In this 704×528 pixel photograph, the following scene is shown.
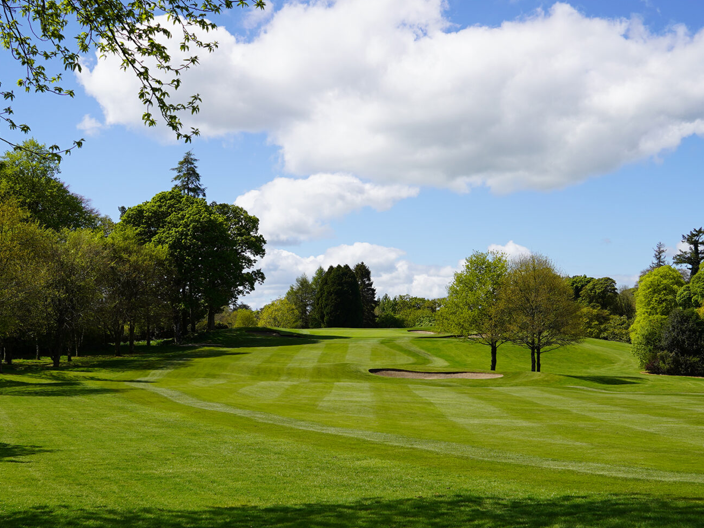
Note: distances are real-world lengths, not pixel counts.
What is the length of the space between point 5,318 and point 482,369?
37.4m

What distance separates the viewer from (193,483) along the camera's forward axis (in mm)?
12036

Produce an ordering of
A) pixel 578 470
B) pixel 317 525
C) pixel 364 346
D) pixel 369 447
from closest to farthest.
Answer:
pixel 317 525, pixel 578 470, pixel 369 447, pixel 364 346

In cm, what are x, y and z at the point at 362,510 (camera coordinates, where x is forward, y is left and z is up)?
(968, -17, -382)

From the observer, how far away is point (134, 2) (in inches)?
359

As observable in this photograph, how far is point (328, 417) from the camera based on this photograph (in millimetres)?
23417

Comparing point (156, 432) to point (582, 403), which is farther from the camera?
point (582, 403)

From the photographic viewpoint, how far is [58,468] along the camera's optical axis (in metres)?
13.4

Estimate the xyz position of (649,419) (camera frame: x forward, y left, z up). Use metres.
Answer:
(23.16, -10.98, -5.76)

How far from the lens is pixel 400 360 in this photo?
58858mm

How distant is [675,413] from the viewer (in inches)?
983

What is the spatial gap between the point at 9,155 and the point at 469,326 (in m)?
43.4

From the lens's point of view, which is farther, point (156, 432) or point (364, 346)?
point (364, 346)

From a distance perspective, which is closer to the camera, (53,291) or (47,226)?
(53,291)

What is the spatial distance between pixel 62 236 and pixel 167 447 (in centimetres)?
4385

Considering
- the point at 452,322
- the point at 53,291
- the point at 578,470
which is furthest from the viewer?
the point at 452,322

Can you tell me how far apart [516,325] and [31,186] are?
44.0 metres

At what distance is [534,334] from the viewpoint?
52014 mm

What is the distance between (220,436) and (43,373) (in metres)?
30.1

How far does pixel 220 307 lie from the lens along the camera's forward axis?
245ft

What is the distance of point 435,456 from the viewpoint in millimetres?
15380

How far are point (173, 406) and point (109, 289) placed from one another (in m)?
31.0

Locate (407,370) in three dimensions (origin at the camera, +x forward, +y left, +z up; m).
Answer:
(52.25, -4.61, -8.85)
